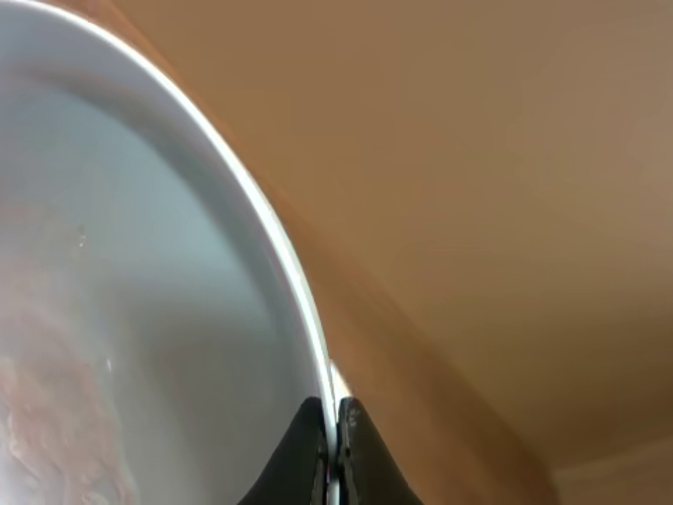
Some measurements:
### Is point (x=466, y=97) more in the foreground than point (x=597, y=359)?
[A] No
[B] Yes
B

### Quick one: depth of point (x=104, y=77)?
[A] 2 inches
[B] 4 inches
[C] 3 inches
[D] 1 inch
B

### Depth to point (x=446, y=37), please.
[A] 11 inches
[B] 5 inches
[C] 7 inches
[D] 17 inches
D

### Is distance camera to point (x=551, y=163) smaller than 8.8 inches?
[A] No
[B] Yes
A

